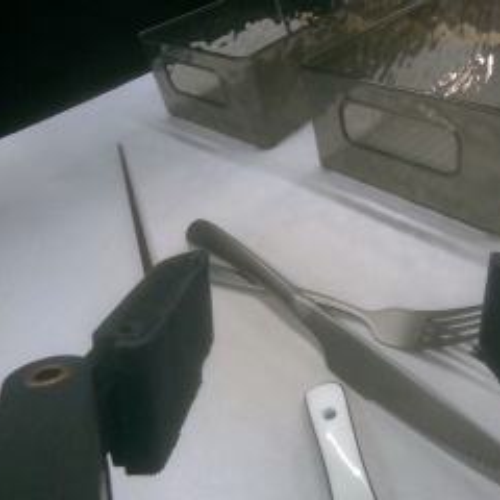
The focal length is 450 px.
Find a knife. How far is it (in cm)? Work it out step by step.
Position in the image: (365, 369)
Edges: (349, 382), (376, 346)
Apparent size = sqrt((376 - 349)**2 + (382 - 346)**2) = 45 px
True size ~ 2.1 cm
Depth = focal length * true size / apparent size = 450 * 2.1 / 45 = 21.0 cm
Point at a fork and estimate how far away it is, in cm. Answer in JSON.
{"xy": [409, 328], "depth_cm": 22.0}
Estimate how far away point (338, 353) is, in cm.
21.7
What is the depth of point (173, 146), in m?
0.40
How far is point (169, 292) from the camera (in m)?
0.08
